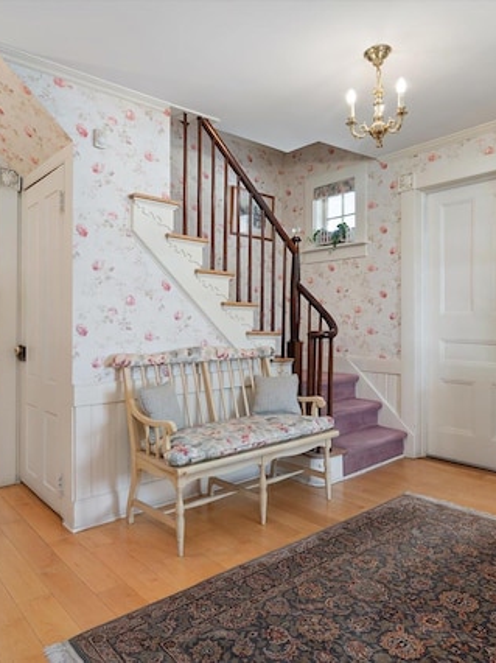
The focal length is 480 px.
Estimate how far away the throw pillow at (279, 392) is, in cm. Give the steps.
Endpoints: (252, 394), (298, 394)
Physical size ≈ 30.6 cm
Size in pixels = 298 − 252 = 46 px
Depth = focal length × physical size ÷ size in pixels = 480 × 30.6 ÷ 46 = 319.3 cm
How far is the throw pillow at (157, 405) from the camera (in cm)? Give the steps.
Endpoints: (162, 383), (178, 429)
Physical size ≈ 28.2 cm
Size in pixels = √((178 − 162)² + (429 − 383)²) = 49 px
Depth = focal length × physical size ÷ size in pixels = 480 × 28.2 ÷ 49 = 276.2 cm
